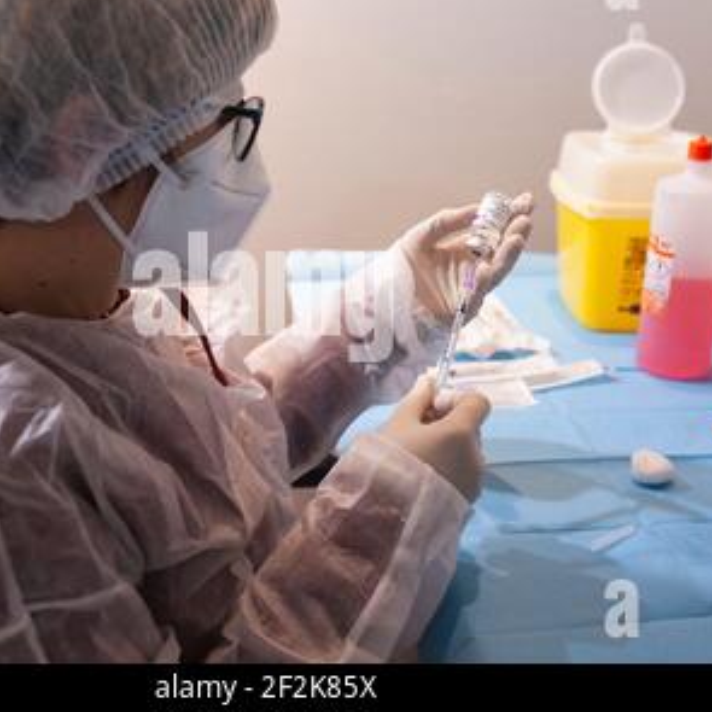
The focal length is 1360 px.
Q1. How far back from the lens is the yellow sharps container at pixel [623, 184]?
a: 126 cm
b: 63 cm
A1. a

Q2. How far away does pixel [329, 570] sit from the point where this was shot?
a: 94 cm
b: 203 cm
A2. a

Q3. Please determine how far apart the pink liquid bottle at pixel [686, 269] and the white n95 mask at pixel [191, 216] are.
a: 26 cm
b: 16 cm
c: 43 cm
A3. c

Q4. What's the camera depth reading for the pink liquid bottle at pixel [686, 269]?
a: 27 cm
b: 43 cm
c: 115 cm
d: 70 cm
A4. c

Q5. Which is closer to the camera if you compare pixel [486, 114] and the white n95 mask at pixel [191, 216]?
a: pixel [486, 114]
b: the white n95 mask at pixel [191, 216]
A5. b

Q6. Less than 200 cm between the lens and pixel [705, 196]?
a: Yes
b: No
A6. a

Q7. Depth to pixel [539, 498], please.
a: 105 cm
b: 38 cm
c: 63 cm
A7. a

